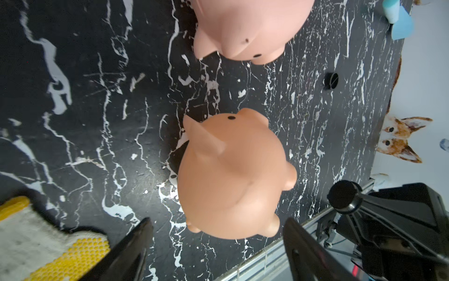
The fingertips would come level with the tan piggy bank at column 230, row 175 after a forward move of 31 mm.
